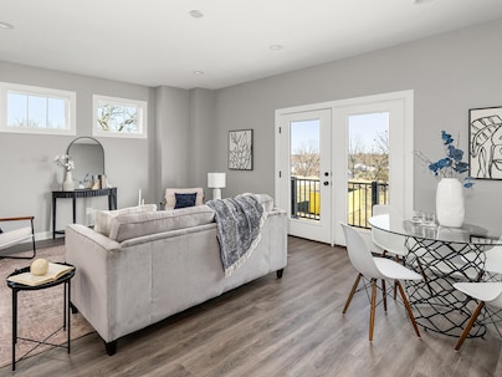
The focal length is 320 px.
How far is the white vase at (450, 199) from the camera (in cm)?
250.0
